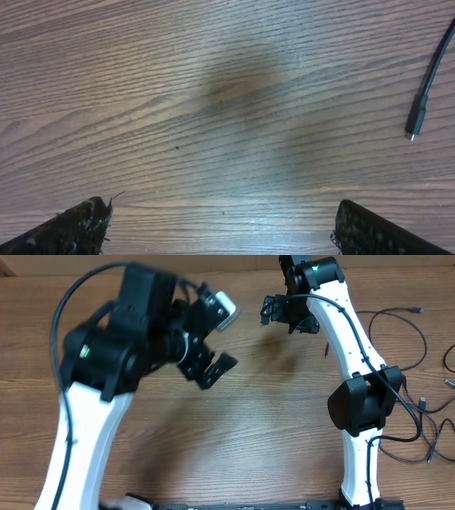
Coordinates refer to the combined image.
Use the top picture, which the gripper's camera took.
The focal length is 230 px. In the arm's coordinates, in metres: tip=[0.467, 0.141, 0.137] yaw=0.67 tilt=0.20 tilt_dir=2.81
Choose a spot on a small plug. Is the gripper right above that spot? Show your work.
Small plug: at (417, 116)
Where the gripper would land: (241, 125)
Gap right in the picture ~ 0.155 m
Gap up in the picture ~ 0.016 m
Picture right, in the arm's axes = (cos(yaw), sin(yaw)) = (cos(0.67), sin(0.67)) = (0.784, 0.621)
Picture up, in the arm's axes = (-sin(yaw), cos(yaw)) = (-0.621, 0.784)
Move = gap right * picture right + gap up * picture up = 0.155 * (0.784, 0.621) + 0.016 * (-0.621, 0.784) = (0.112, 0.109) m
Target = tip + move = (0.467, 0.141) + (0.112, 0.109) = (0.579, 0.250) m
Distance to move = sqrt(0.112**2 + 0.109**2) = 0.156 m
Lined up (within 0.02 m)? 0.156 >= 0.02, so no
